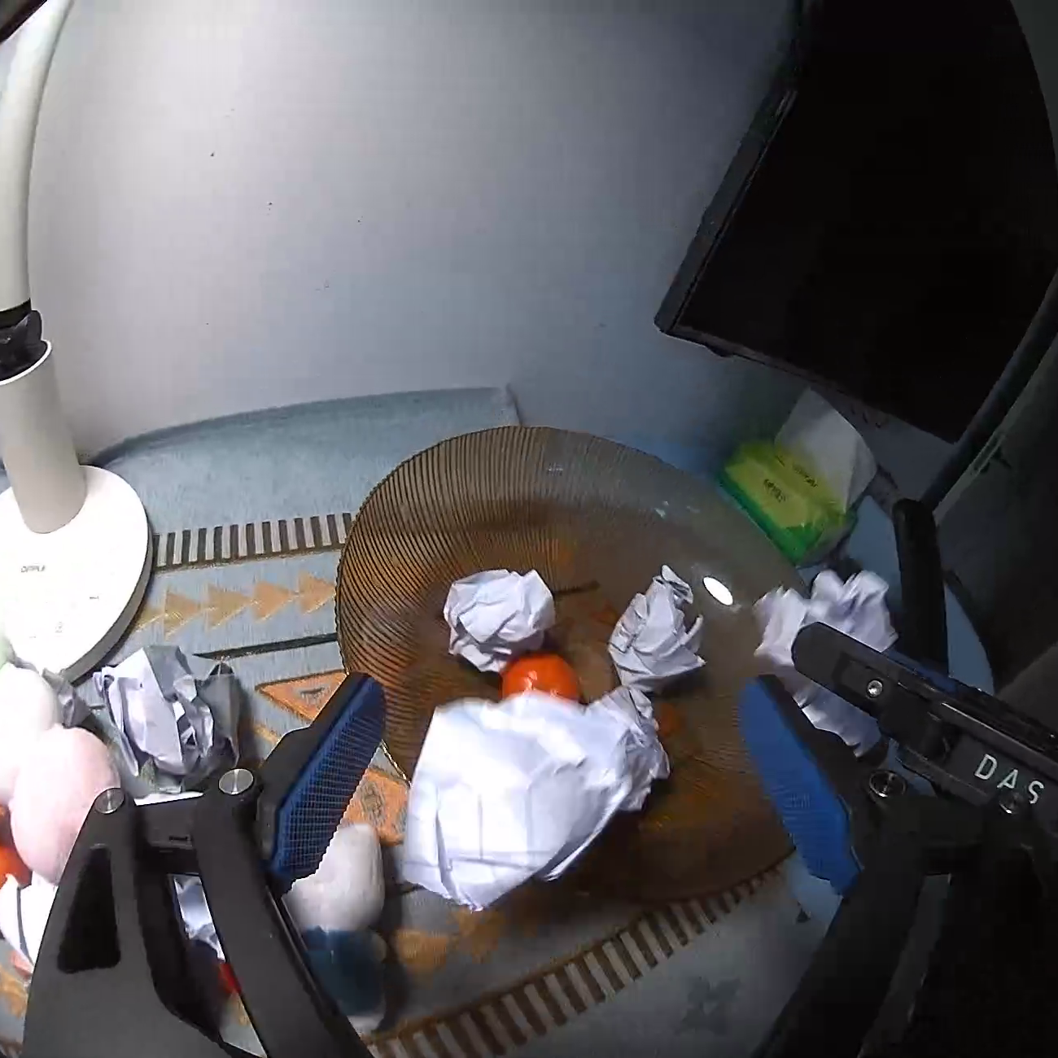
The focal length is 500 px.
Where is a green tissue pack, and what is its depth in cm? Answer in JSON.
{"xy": [792, 497], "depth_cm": 46.4}
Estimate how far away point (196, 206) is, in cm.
17.4
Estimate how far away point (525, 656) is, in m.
0.239
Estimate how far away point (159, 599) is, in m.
0.206
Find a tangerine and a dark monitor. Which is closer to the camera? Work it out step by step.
Tangerine: pixel (539, 676), depth ≈ 23.1 cm
Dark monitor: pixel (889, 245), depth ≈ 27.4 cm
Depths: 23.1 < 27.4
Closer: tangerine
